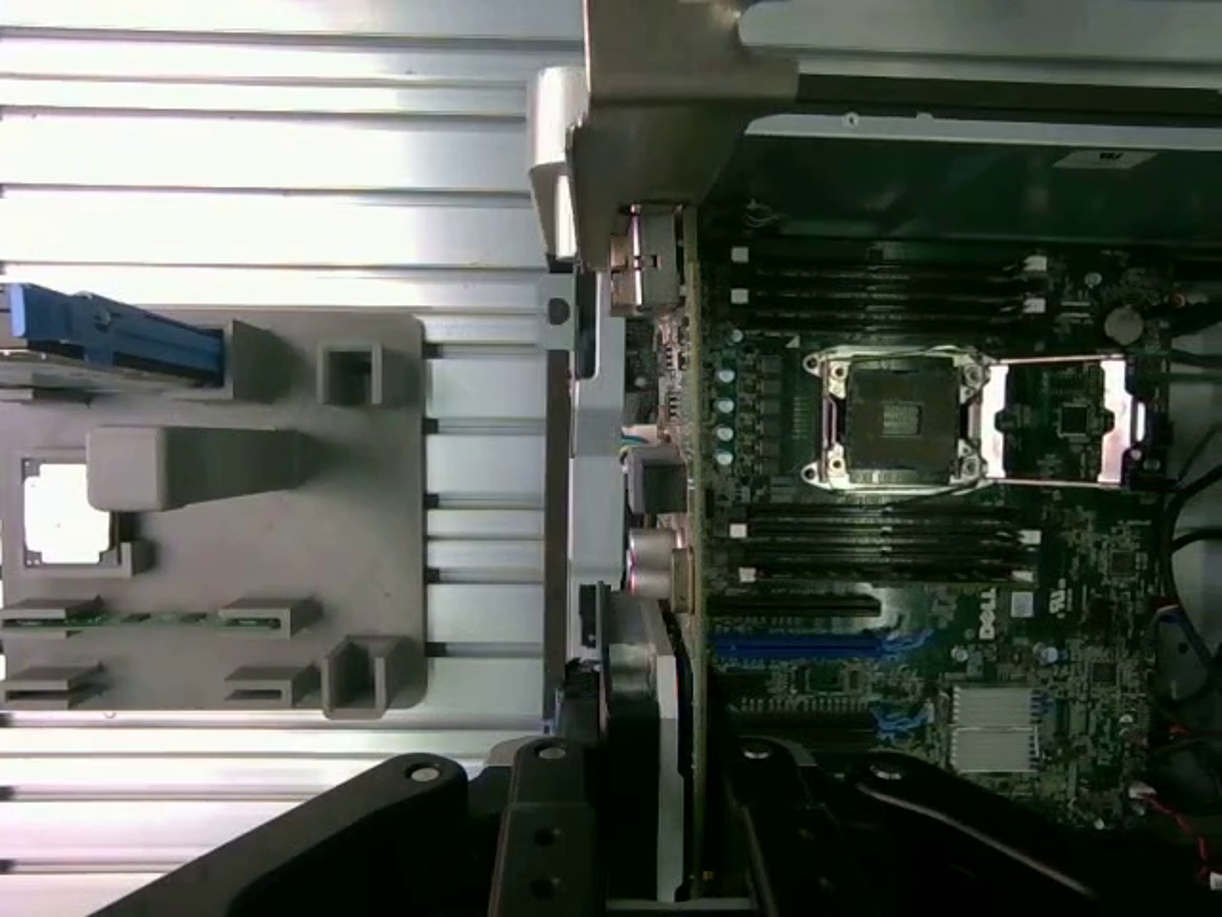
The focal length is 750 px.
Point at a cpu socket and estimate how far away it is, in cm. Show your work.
Pixel: (902, 405)
Endpoints: (821, 420), (978, 420)
Span in pixels = 978 − 821 = 157 px
Actual span ≈ 7.9 cm
Distance = focal length × actual span / span in pixels = 750 × 7.9 / 157 = 37.7 cm
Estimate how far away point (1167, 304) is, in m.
0.38
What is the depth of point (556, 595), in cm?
38.2
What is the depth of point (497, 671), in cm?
40.1
